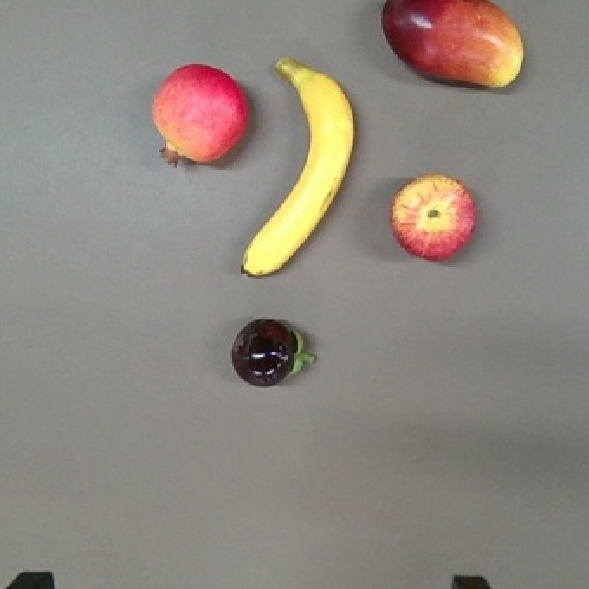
Turn this picture through a half turn: is the apple then on the left or right of it? -> left
If I poke the left side of the apple, as seen in the image, does it move closer to the long yellow banana? -> no
